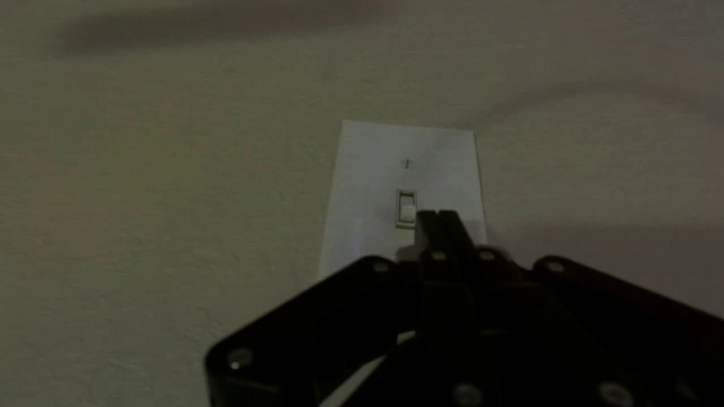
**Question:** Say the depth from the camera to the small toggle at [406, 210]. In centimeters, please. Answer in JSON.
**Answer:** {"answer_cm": 21.8}

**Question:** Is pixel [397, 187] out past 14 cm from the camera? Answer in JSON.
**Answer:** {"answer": true}

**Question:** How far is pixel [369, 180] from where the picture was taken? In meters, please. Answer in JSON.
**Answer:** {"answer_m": 0.228}

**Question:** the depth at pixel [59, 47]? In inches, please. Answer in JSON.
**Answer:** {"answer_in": 11.3}

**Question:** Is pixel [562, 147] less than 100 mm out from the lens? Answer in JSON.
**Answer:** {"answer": false}

